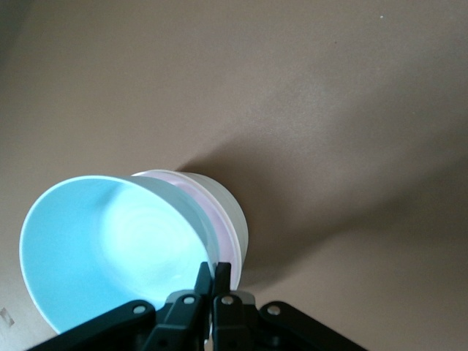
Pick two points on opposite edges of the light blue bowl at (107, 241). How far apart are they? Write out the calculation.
Actual size ≈ 11.0 cm
Edges: (21, 267), (208, 219)
Size in pixels = √((208 - 21)² + (267 - 219)²) = 193 px
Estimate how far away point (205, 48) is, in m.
0.221
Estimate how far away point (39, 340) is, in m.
0.404
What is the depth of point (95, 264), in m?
0.194
